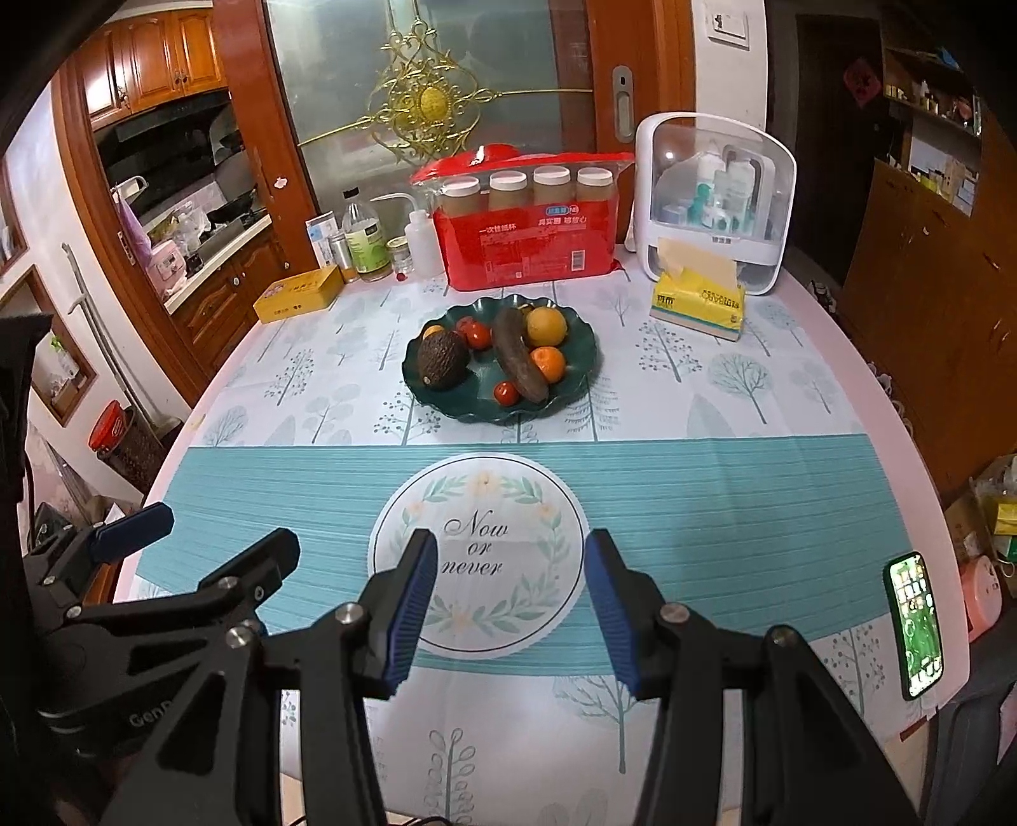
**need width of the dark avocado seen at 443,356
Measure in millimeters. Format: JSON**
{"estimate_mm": 63}

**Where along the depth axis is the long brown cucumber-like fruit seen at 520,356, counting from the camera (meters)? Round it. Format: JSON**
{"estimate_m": 0.41}

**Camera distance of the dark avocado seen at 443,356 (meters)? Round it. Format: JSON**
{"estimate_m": 0.43}

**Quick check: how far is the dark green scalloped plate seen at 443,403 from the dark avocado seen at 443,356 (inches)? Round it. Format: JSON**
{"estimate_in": 2}

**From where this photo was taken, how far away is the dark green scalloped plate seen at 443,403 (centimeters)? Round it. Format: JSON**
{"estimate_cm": 43}

